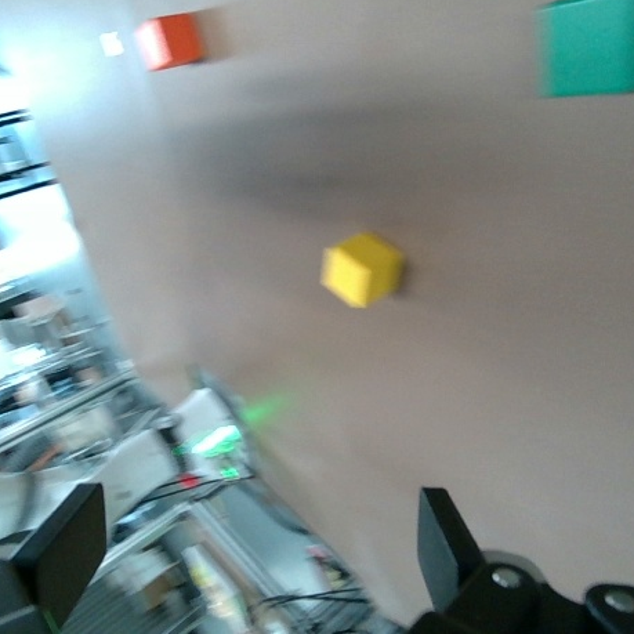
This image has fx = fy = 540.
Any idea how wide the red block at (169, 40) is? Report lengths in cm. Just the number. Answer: 7.2
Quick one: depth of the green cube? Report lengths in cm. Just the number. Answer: 26.6
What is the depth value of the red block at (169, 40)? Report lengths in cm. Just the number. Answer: 62.2
